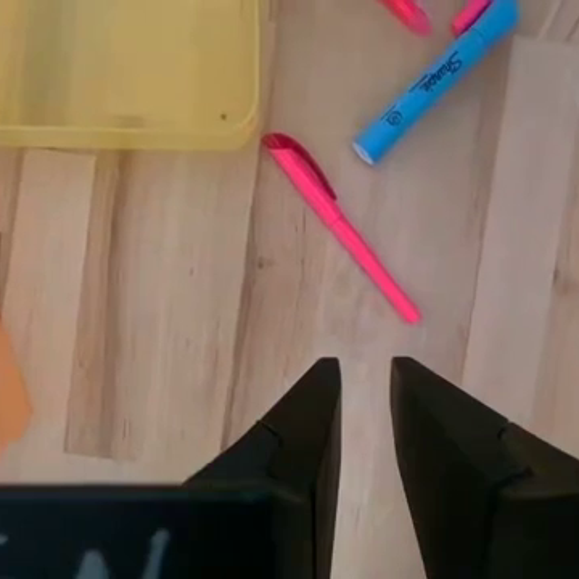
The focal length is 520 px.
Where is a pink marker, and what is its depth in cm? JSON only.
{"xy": [341, 234], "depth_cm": 30.3}
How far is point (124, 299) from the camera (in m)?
0.30
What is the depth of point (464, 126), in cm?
30.9
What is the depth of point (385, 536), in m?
0.32
